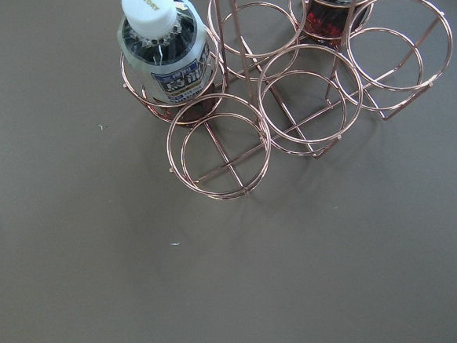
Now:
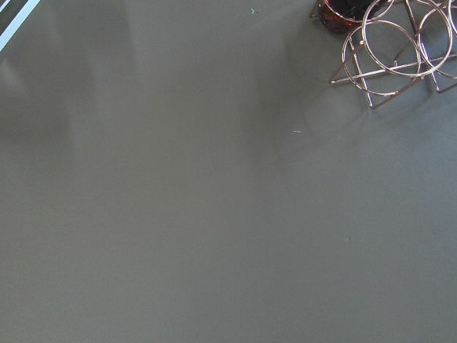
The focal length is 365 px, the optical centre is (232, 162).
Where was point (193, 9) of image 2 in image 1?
[41, 143]
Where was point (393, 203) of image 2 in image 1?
[297, 294]
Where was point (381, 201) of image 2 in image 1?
[283, 296]
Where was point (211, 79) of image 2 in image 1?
[75, 213]
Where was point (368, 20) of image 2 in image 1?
[203, 118]
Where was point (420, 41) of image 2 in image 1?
[283, 107]
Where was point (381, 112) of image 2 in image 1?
[260, 197]
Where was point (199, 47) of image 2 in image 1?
[55, 182]
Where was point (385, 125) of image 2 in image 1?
[268, 209]
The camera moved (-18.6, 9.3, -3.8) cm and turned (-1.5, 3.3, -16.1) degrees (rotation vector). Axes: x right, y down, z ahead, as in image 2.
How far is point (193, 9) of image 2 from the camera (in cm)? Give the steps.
Match in image 1: (41, 143)
Lens distortion: small
Corrected for the turn = (41, 143) rotated by (1.5, -3.3, 16.1) degrees = (28, 76)
Disparity in x = 28 - 193 = -165 px
Pixels from centre = 28 - 232 = -204 px
Depth = (focal length × move right - pixels from centre × move ahead) / disparity = (365 × (-18.6) - (-204) × (-3.8)) / (-165) = (-6789 - 775.2) / (-165) = -7564.2 / (-165) = 45.8 cm
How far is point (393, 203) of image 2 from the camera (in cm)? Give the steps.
Match in image 1: (297, 294)
Lens distortion: small
Corrected for the turn = (297, 294) rotated by (1.5, -3.3, 16.1) degrees = (238, 292)
Disparity in x = 238 - 393 = -155 px
Pixels from centre = 238 - 232 = 6 px
Depth = (focal length × move right - pixels from centre × move ahead) / disparity = (365 × (-18.6) - 6 × (-3.8)) / (-155) = (-6789 - (-22.8)) / (-155) = -6766.2 / (-155) = 43.7 cm
